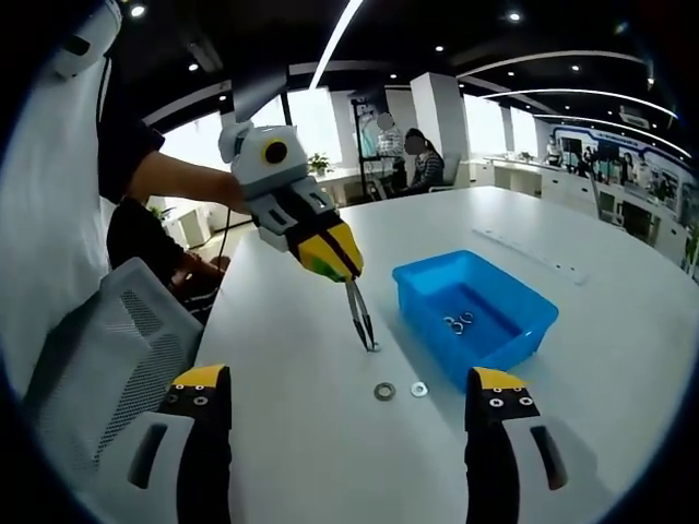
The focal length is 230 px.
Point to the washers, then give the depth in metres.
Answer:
[384,391], 0.184 metres

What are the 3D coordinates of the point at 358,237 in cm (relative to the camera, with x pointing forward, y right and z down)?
(54.1, 1.8, -7.0)

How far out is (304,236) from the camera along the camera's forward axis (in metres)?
0.189

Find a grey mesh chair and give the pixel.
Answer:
[121,349]

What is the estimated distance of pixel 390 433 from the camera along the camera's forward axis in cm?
14.5

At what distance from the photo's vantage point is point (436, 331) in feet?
0.647

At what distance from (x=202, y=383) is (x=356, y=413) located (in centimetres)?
13.5

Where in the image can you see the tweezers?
(359, 311)

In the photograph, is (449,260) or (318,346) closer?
(318,346)

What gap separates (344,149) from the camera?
4016 millimetres

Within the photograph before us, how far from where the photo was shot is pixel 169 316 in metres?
0.252

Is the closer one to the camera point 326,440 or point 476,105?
point 326,440

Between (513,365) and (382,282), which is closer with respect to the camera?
(513,365)

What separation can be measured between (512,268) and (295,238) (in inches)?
13.61

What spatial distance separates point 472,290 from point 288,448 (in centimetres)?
28.4

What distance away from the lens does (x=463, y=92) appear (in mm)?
3561

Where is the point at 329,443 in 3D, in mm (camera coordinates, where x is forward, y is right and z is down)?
(143, -17, 140)

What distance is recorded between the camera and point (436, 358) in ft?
0.678

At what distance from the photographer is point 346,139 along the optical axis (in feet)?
12.984

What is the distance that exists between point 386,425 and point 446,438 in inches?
1.99
